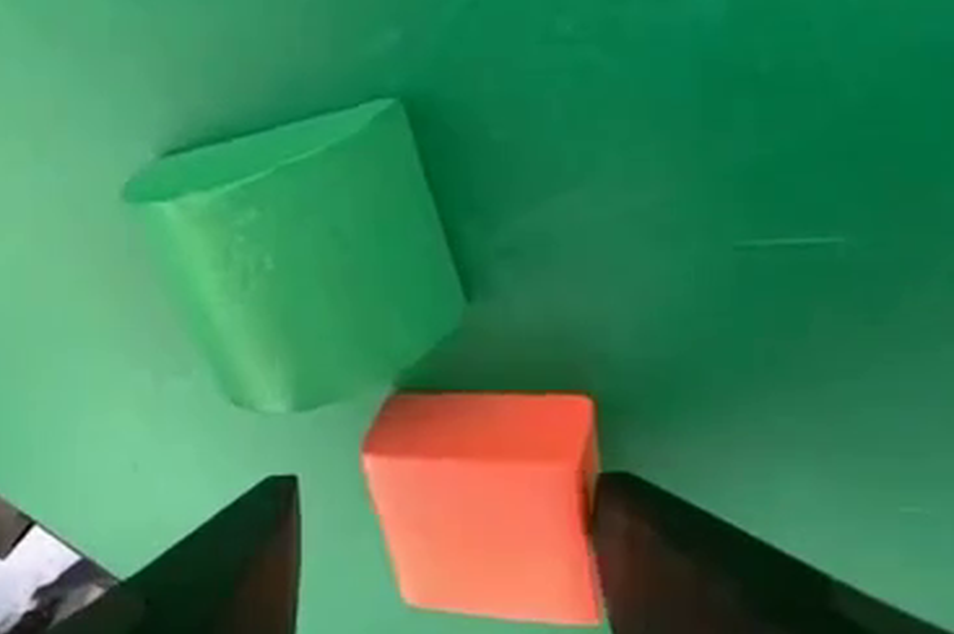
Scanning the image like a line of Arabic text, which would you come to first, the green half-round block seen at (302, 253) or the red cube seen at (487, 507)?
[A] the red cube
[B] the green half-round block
[A]
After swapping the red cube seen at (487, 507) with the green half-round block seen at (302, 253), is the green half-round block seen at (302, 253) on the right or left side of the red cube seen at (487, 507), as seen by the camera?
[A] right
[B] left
[A]
